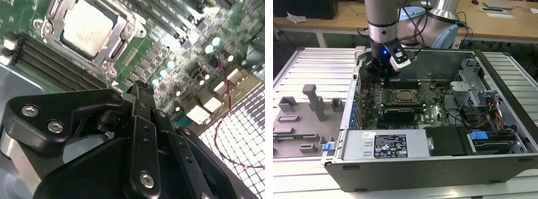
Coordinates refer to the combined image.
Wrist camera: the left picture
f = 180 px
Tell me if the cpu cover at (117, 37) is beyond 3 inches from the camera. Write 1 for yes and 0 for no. 1
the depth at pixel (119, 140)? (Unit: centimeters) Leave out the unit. 8
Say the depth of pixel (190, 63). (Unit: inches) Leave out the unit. 8
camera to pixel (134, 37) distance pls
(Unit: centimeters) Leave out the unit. 19
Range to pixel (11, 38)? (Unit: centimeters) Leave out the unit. 18
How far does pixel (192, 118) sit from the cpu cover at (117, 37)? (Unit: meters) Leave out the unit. 0.12
